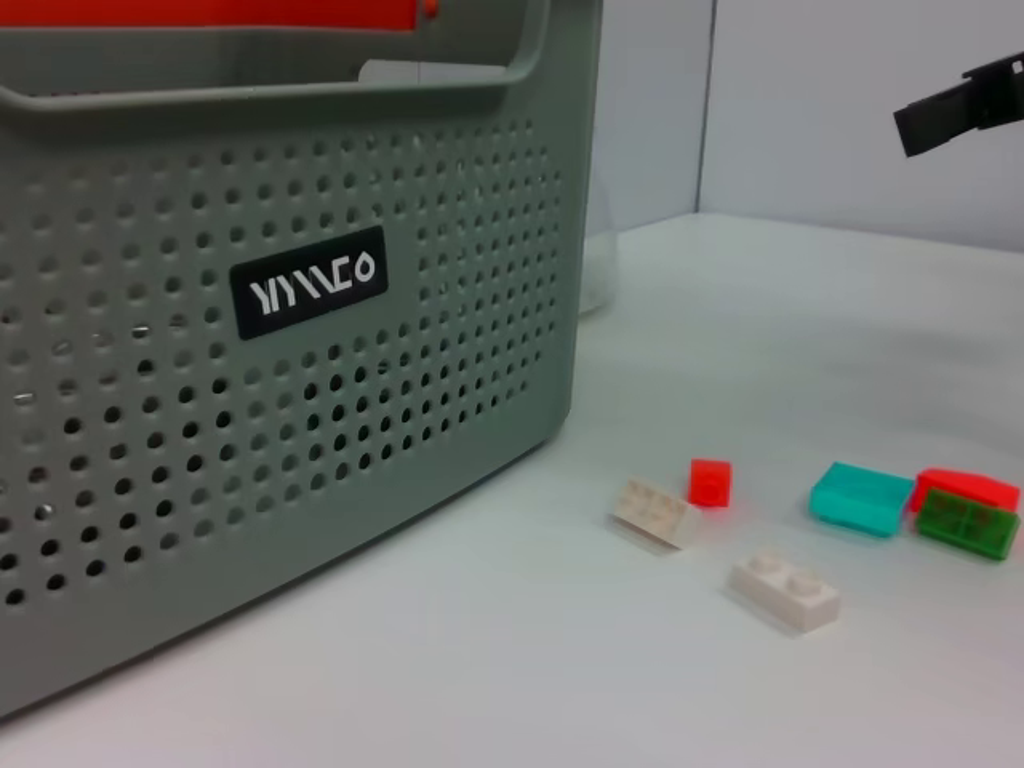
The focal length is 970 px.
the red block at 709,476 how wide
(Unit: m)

0.015 m

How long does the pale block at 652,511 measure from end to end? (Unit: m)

0.031 m

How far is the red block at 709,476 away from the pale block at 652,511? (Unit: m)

0.035 m

